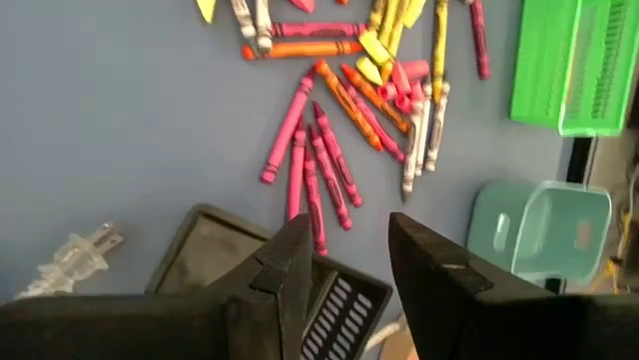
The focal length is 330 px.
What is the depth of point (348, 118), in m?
0.257
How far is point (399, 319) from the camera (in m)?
0.314
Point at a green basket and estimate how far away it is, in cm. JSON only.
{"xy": [595, 29], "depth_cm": 34.3}
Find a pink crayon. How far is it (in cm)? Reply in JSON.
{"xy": [329, 138], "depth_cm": 24.6}
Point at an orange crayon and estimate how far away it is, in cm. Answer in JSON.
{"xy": [322, 69], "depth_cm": 23.0}
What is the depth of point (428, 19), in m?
0.275
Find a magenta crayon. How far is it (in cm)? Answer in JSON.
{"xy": [287, 128], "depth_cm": 22.9}
